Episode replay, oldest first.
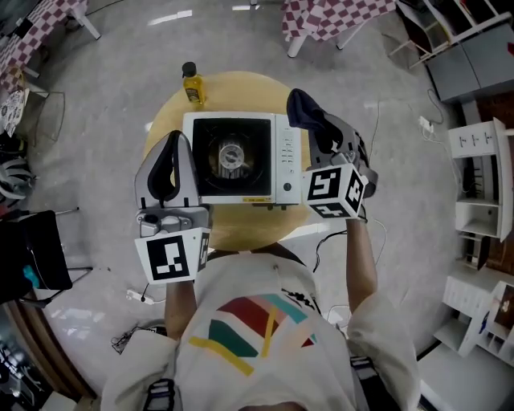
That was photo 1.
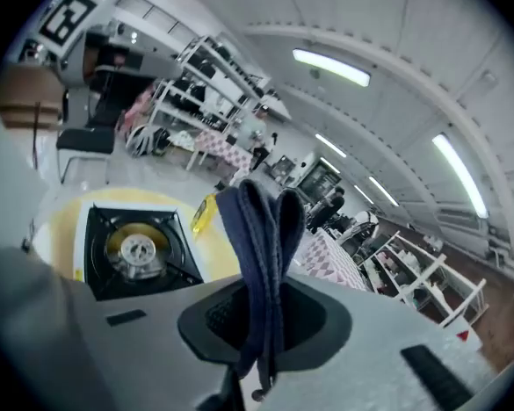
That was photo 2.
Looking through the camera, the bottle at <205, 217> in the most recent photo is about 0.41 metres away.
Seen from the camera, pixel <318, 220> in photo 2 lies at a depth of 3.67 metres.
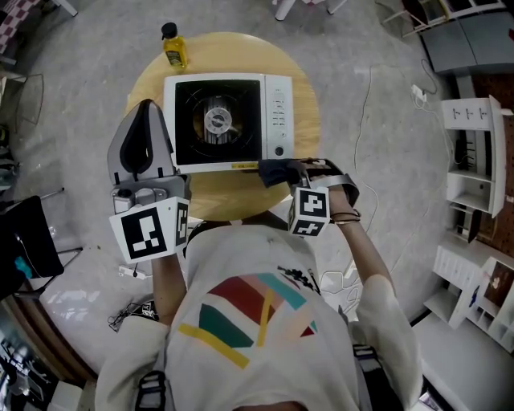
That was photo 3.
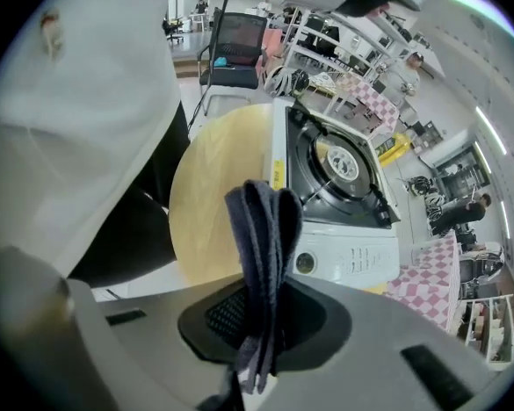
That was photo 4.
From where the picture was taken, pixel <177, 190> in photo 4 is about 0.22 metres away.
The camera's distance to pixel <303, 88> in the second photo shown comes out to 2.60 metres.
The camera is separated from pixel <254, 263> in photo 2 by 0.07 metres.
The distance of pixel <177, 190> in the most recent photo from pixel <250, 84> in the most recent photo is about 1.18 metres.
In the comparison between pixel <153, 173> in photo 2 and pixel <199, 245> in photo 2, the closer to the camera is pixel <199, 245> in photo 2.
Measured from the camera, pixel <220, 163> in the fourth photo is 0.24 metres away.
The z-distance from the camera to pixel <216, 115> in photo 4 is 1.24 metres.
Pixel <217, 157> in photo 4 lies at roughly 0.24 metres from the camera.
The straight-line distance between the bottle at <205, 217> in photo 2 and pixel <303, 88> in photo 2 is 3.99 metres.
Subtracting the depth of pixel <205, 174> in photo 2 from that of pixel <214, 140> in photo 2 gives -0.57 metres.
